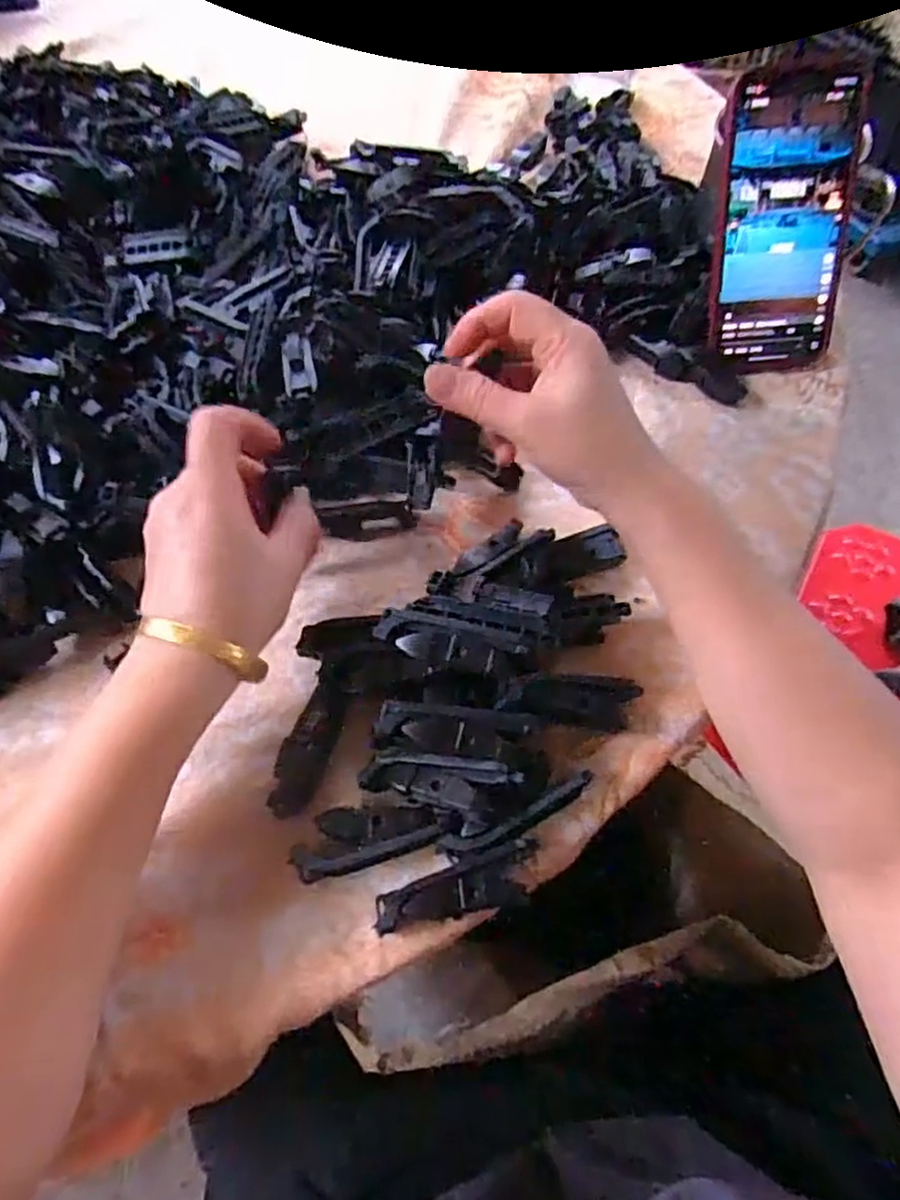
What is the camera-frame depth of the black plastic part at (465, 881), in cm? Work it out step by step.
Opposite edges: (375, 908), (535, 849)
Real size across the view ≈ 7.3 cm
Apparent size = √((535 − 375)² + (908 − 849)²) = 171 px
Focal length ≈ 670 px
Depth = focal length × real size ÷ apparent size = 670 × 7.3 ÷ 171 = 28.6 cm
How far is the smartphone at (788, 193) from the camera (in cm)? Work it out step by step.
Opposite edges: (802, 57), (758, 370)
Real size across the view ≈ 19.0 cm
Apparent size = √((802 − 758)² + (370 − 57)²) = 316 px
Depth = focal length × real size ÷ apparent size = 670 × 19.0 ÷ 316 = 40.3 cm
